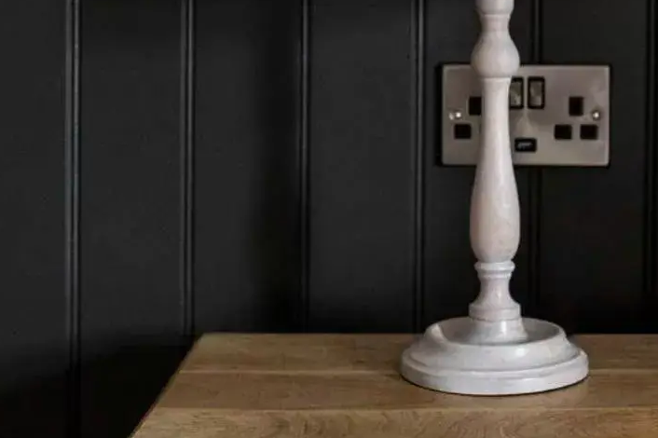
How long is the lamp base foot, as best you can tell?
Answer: Tip to tip, the lamp base foot measures about 0.5 ft.
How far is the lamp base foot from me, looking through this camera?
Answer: The camera is separated from the lamp base foot by 6.0 ft.
